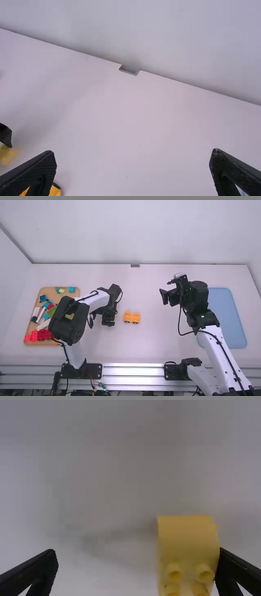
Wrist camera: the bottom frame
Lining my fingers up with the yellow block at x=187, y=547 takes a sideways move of 3 centimetres to the right.
